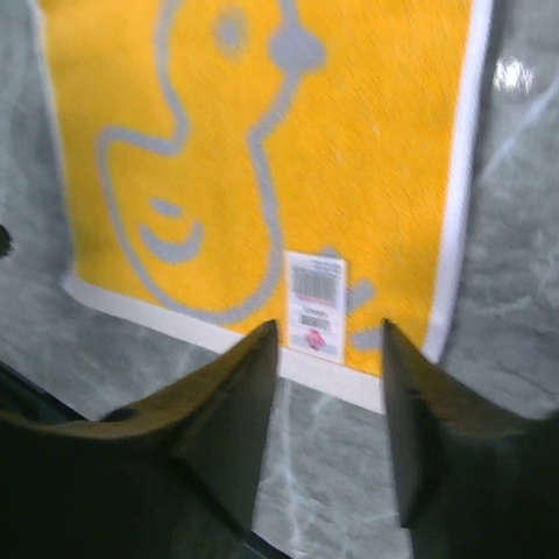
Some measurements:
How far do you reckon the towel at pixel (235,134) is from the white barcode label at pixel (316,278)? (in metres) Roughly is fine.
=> 0.07
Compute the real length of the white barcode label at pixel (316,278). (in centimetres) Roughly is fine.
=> 5
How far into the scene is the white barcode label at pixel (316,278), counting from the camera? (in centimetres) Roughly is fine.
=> 20
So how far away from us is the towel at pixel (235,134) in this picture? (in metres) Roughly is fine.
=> 0.20
